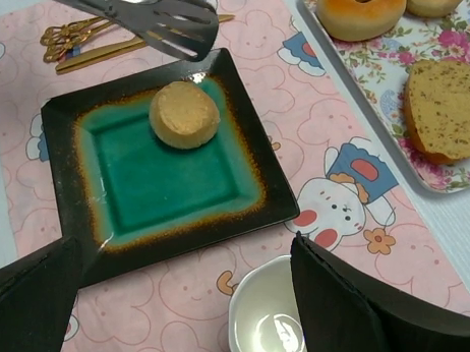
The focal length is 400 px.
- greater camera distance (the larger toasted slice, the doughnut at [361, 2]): The doughnut
